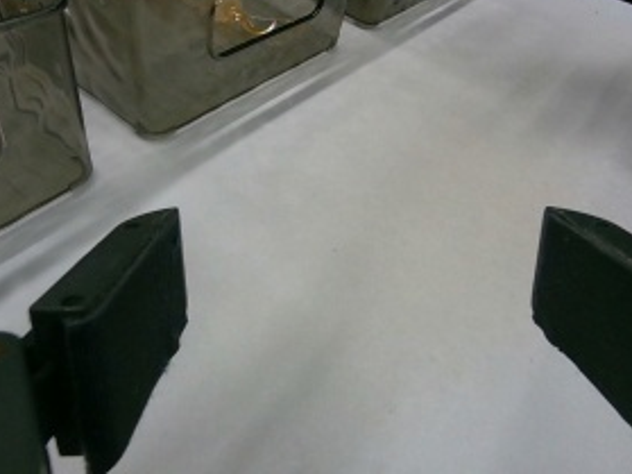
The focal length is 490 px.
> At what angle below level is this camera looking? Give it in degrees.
50°
